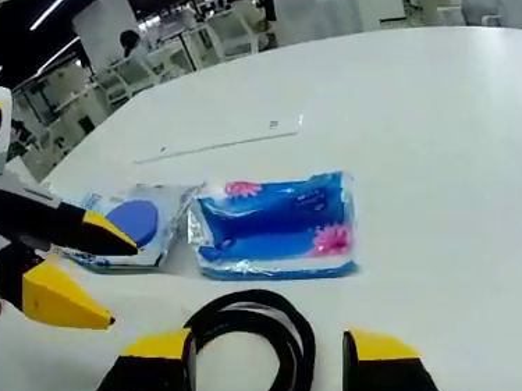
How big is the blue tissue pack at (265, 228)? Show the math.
Real size ≈ 13.6 cm
Edges: (188, 234), (353, 222)
Size in the image = √((353 - 188)² + (234 - 222)²) = 165 px
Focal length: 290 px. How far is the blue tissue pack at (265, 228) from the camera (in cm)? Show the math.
Depth = focal length · real size / size in the image = 290 · 13.6 / 165 = 23.9 cm
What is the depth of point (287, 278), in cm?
21.1
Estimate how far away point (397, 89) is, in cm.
39.0
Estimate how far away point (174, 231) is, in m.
0.259
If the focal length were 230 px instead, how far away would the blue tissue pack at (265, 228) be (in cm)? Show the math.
Depth = focal length · real size / size in the image = 230 · 13.6 / 165 = 19.0 cm
